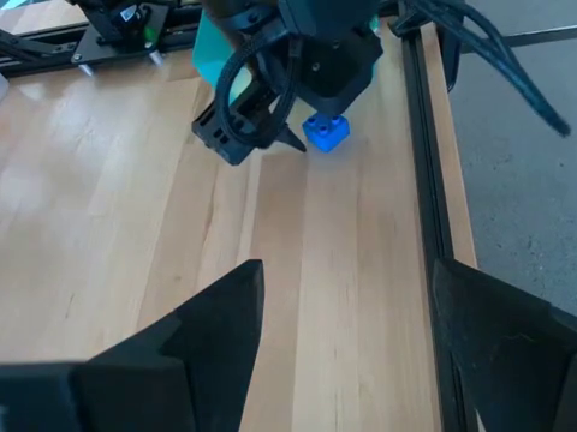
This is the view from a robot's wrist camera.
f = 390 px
What distance lies between the blue block located at (x=326, y=130) and the tips of the gripper? Reply in plain English. Distance from the fingertips to the blue block located at (x=326, y=130): 0.273 metres.
